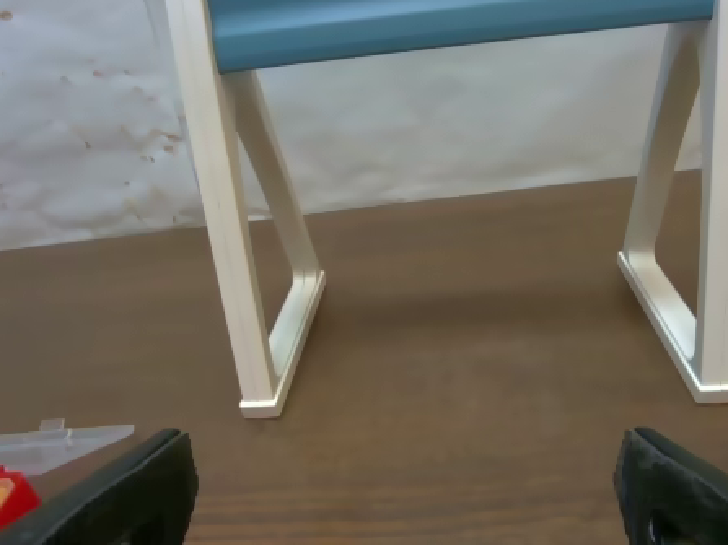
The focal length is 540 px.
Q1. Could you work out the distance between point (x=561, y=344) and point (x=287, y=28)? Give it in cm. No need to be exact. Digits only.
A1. 27

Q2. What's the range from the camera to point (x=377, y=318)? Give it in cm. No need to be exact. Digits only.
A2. 43

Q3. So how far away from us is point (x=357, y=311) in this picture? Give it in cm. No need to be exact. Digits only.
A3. 44

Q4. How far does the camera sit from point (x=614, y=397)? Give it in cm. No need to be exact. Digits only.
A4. 31

